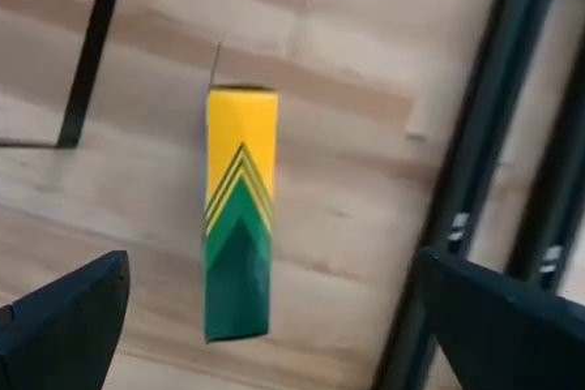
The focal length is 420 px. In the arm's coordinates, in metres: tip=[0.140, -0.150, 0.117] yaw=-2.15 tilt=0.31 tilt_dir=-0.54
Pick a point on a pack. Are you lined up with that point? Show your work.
Pack: pixel (242, 213)
Spot straight below the gripper: (267, 233)
Offset right in the image ≈ -0.010 m
Offset up in the image ≈ 0.009 m
Image right, in the arm's axes = (cos(yaw), sin(yaw)) = (cos(-2.15), sin(-2.15)) = (-0.547, -0.837)
Image up, in the arm's axes = (-sin(yaw), cos(yaw)) = (0.837, -0.547)
Move = offset right × image right + offset up × image up = -0.010 × (-0.547, -0.837) + 0.009 × (0.837, -0.547) = (0.013, 0.003) m
New position = tip + move = (0.140, -0.150) + (0.013, 0.003) = (0.153, -0.147) m
Length of the move = √(0.013² + 0.003²) = 0.013 m
Lined up (within 0.02 m)? 0.013 < 0.02, so yes
